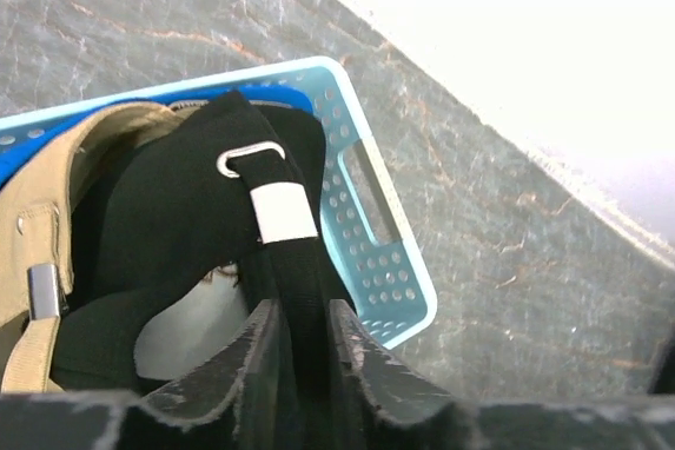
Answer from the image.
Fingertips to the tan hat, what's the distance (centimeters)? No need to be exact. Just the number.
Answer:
12
